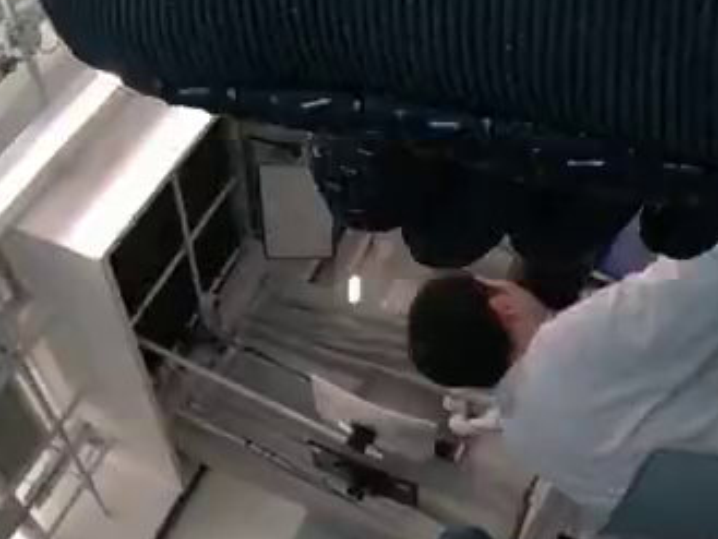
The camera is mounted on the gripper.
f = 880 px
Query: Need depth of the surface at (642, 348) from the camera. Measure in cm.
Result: 125.5 cm.
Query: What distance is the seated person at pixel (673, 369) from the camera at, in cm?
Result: 125.5 cm.
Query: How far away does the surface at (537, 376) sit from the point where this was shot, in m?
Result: 1.334 m.
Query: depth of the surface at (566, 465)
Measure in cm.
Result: 132.9 cm.
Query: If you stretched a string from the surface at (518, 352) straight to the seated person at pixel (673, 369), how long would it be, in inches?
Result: 10.4 in.
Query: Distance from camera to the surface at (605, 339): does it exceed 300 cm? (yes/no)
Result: No.
